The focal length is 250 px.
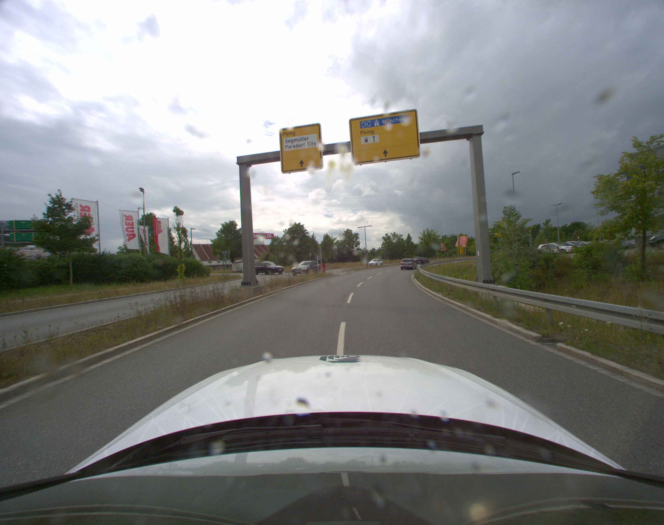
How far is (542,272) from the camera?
48.1 ft

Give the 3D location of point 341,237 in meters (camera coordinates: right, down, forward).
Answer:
(1.29, -6.58, 69.96)

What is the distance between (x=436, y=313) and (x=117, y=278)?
2455cm

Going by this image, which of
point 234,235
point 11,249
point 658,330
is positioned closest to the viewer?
point 658,330

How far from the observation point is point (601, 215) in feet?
32.3

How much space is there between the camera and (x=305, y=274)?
73.8ft

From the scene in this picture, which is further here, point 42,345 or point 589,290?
point 589,290

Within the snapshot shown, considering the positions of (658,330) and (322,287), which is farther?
(322,287)

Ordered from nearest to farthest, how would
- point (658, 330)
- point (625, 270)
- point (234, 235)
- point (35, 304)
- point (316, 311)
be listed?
point (658, 330), point (316, 311), point (35, 304), point (625, 270), point (234, 235)

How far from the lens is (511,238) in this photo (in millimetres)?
17001

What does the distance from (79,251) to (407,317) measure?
74.5 feet

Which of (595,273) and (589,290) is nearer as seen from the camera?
(589,290)

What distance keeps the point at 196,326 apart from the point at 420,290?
34.7 ft

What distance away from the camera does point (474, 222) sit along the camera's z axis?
10.8m

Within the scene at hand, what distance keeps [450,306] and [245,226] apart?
31.3 ft

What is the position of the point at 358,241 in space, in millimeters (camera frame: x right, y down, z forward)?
(6331, -5503, 71478)

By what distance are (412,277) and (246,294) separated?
15671 millimetres

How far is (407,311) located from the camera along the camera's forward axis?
7718mm

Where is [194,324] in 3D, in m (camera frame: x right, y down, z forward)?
(-3.58, 1.57, 6.26)

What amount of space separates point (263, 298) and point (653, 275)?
1493cm

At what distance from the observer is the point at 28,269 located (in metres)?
14.5

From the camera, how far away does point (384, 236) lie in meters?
76.3

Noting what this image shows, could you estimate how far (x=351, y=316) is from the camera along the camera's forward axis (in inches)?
273
